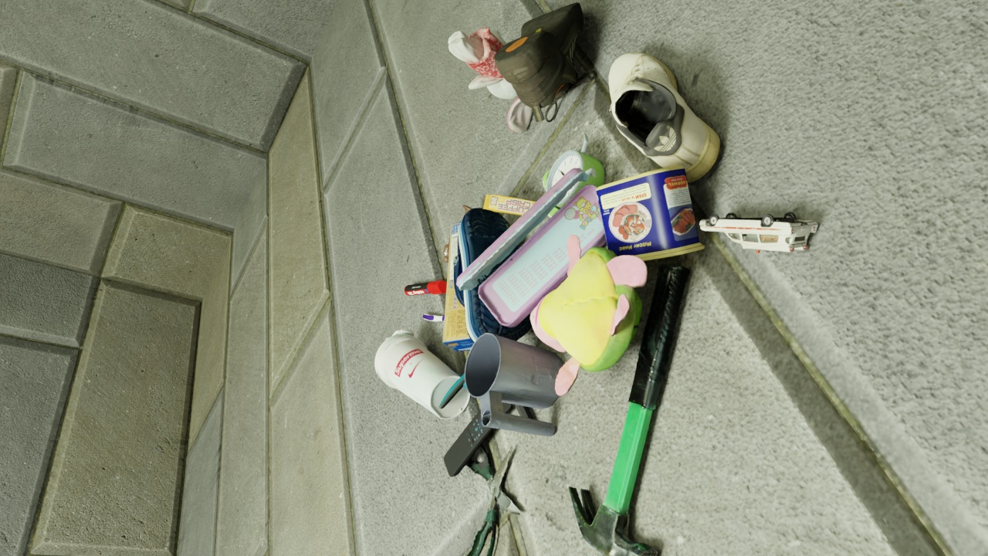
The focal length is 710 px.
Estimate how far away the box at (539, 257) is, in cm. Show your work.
Edges: (479, 299), (595, 187)
Actual size across the view: about 20.2 cm
Size in pixels = sqrt((595 - 479)^2 + (299 - 187)^2) = 161 px
Distance from the camera = focal length * actual size / size in pixels = 710 * 20.2 / 161 = 89.1 cm
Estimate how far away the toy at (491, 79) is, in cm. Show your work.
Edges: (463, 32), (515, 133)
Actual size across the view: about 17.5 cm
Size in pixels = sqrt((515 - 463)^2 + (133 - 32)^2) = 114 px
Distance from the camera = focal length * actual size / size in pixels = 710 * 17.5 / 114 = 109.0 cm
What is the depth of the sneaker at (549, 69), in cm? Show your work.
Edges: (579, 3), (505, 80)
Actual size across the view: about 15.8 cm
Size in pixels = sqrt((579 - 505)^2 + (80 - 3)^2) = 107 px
Distance from the camera = focal length * actual size / size in pixels = 710 * 15.8 / 107 = 104.8 cm
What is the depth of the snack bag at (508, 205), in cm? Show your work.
Edges: (483, 200), (529, 208)
Actual size across the view: about 7.1 cm
Size in pixels = sqrt((529 - 483)^2 + (208 - 200)^2) = 47 px
Distance from the camera = focal length * actual size / size in pixels = 710 * 7.1 / 47 = 107.3 cm
